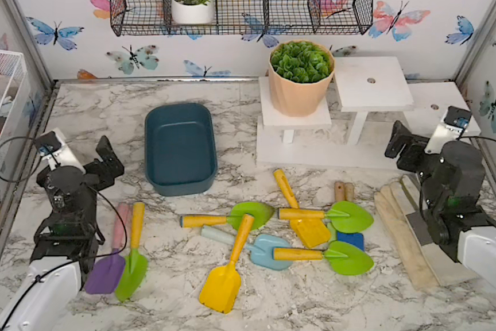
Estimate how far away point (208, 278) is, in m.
0.88
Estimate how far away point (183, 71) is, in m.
1.26
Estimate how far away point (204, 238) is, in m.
0.93
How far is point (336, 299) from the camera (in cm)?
85.7
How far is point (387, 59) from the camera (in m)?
0.96
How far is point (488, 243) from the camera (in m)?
0.58
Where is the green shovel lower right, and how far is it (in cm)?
(345, 257), 88.9 cm
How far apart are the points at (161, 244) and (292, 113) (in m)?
0.40
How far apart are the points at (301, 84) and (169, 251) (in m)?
0.45
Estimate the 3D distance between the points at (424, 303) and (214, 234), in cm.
44.0
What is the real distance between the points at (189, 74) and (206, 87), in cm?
7.6
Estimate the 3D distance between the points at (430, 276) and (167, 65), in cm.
83.9
